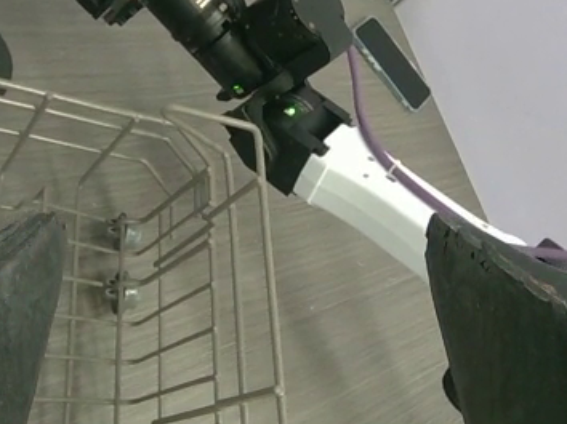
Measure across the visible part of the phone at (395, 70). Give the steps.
Actual span: about 14.7 cm
Edge pixels: (360, 25), (422, 104)
Span in the image = sqrt((422 - 360)^2 + (104 - 25)^2) = 100 px
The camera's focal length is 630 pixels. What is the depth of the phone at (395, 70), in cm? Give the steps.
Distance from the camera = focal length * actual span / span in the image = 630 * 14.7 / 100 = 92.6 cm
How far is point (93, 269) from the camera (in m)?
0.540
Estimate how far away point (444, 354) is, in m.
0.734
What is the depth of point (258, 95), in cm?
48.6
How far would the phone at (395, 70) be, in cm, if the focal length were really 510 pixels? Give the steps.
Distance from the camera = focal length * actual span / span in the image = 510 * 14.7 / 100 = 75.0 cm
